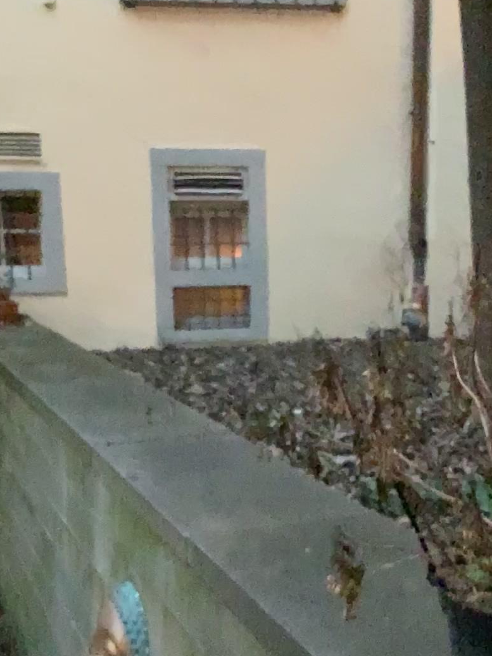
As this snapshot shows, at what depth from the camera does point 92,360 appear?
466cm

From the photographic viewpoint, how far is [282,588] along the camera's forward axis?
6.32 feet

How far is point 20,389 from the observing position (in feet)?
14.4

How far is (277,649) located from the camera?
176cm

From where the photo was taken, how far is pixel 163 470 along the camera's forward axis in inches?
110

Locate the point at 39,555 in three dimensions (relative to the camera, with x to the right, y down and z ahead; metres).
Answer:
(-0.84, 0.93, 4.15)

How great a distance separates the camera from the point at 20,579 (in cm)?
448

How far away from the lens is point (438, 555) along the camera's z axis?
1.33 meters

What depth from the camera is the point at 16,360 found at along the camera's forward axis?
15.8 ft

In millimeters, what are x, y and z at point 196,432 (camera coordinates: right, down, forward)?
(-157, 331, 3237)

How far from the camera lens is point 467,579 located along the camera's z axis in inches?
51.9
